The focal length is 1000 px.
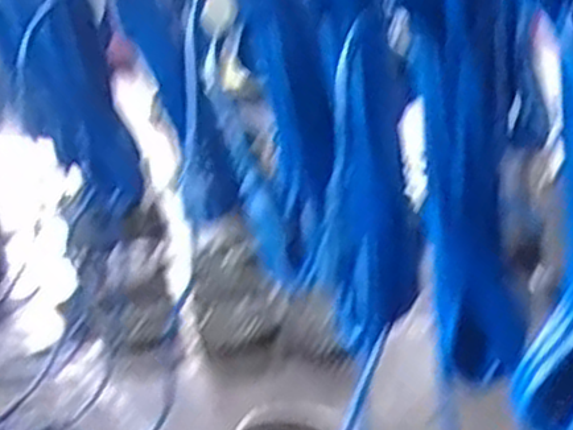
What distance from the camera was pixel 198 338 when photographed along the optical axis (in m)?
1.512

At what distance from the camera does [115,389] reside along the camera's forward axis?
139.8 cm

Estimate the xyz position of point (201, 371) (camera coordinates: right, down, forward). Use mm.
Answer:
(-120, 220, 1404)

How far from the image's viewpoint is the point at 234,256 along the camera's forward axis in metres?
1.624

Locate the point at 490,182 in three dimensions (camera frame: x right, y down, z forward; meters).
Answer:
(0.130, -0.021, 0.645)

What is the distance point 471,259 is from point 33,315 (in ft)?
3.727

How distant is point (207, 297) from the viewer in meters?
1.585

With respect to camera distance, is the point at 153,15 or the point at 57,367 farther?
the point at 57,367

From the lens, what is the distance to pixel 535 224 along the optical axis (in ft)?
2.087

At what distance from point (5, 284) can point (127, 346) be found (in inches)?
11.74

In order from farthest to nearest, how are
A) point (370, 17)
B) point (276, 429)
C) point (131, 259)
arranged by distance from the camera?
point (131, 259)
point (276, 429)
point (370, 17)

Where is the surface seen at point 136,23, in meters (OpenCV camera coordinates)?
(-0.146, -0.187, 0.969)

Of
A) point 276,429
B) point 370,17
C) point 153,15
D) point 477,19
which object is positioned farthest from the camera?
point 276,429

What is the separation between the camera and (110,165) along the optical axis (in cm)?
112.7

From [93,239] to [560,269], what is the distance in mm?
1102

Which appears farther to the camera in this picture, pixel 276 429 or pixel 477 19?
pixel 276 429

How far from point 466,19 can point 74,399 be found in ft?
3.273

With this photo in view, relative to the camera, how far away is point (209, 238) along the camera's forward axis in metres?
1.670

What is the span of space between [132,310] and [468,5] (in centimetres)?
110.6

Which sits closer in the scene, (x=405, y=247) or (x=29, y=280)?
(x=405, y=247)

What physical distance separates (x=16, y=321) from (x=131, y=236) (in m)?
0.239

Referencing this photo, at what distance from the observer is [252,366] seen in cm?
141.1

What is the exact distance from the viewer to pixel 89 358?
59.54 inches
